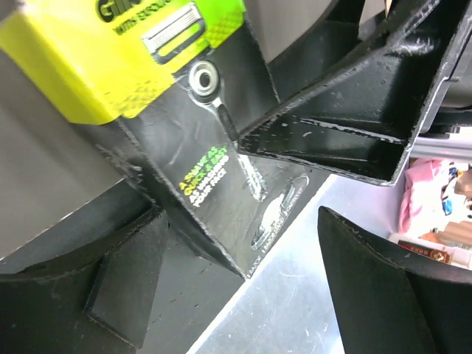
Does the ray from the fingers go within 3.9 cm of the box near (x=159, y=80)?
Nope

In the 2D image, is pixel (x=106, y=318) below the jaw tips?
Yep

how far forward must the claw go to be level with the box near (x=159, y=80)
0.030 m

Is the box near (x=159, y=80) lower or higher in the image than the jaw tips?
Higher

